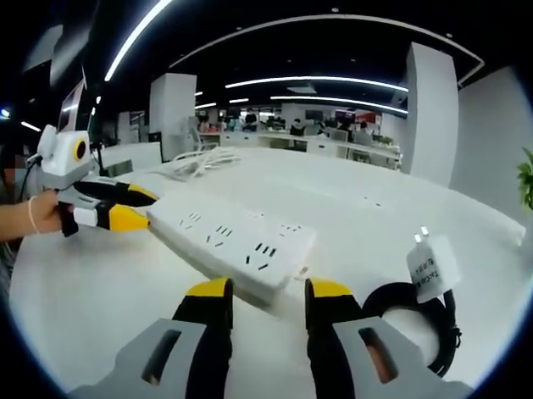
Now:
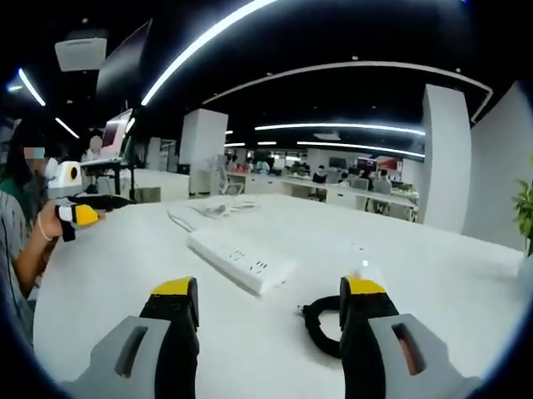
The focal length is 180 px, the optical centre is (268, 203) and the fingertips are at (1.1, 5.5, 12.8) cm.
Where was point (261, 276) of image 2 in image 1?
[268, 272]
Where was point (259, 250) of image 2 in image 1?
[256, 221]
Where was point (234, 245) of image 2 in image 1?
[215, 218]
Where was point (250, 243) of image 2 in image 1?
[238, 212]
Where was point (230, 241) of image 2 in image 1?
[210, 213]
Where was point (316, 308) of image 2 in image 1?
[376, 303]
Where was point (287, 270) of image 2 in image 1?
[307, 250]
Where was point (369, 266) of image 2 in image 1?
[430, 234]
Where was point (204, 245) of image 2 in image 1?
[169, 224]
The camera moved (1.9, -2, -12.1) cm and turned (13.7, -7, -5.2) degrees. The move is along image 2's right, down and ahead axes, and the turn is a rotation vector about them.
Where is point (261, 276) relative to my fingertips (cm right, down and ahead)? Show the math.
In image 1: (268, 272)
Lens distortion: small
With the camera's turn undone = (268, 272) rotated by (-13.7, 7, 5.2) degrees = (282, 329)
Disparity in y = 329 - 276 = 53 px
Pixels from centre = 329 - 203 = 126 px
Depth = (focal length * move down - pixels from centre * move ahead) / disparity = (180 * (-2) - 126 * (-12.1)) / 53 = (-360 - (-1524.6)) / 53 = 1164.6 / 53 = 22.0 cm
Right of the camera ~ -0.9 cm
Down from the camera ~ 9.5 cm
From the fingertips = (right, down, depth) - fingertips = (-0.9, 9.5, 22.0) - (1.1, 5.5, 12.8) = (-2.0, 4.0, 9.2) cm
Is that point where the fingertips would close? no
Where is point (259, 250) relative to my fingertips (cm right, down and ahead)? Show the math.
In image 1: (256, 221)
Lens distortion: too large to triangulate
Depth ~ 28.9 cm
Right of the camera ~ -1.4 cm
Down from the camera ~ 7.8 cm
From the fingertips = (right, down, depth) - fingertips = (-1.4, 7.8, 28.9) - (1.1, 5.5, 12.8) = (-2.5, 2.3, 16.1) cm
Is that point where the fingertips would close? no
